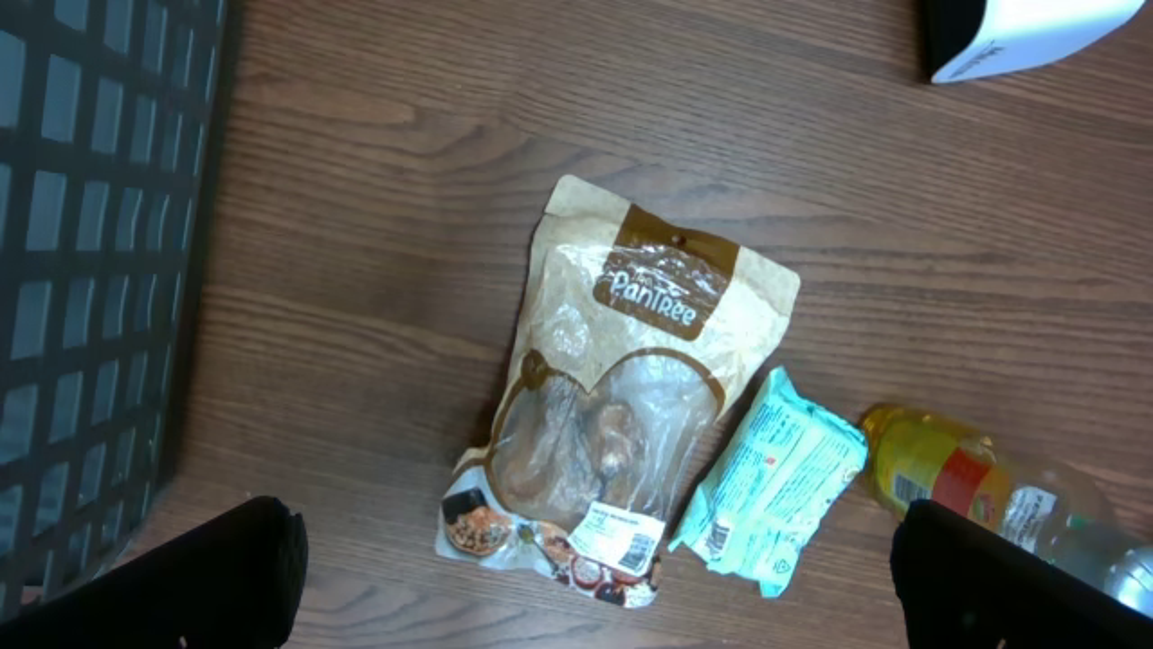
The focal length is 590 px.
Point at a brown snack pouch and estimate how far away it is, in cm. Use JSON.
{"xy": [658, 305], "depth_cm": 33.6}
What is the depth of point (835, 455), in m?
0.335
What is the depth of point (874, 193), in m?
0.355
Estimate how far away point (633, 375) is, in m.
0.334
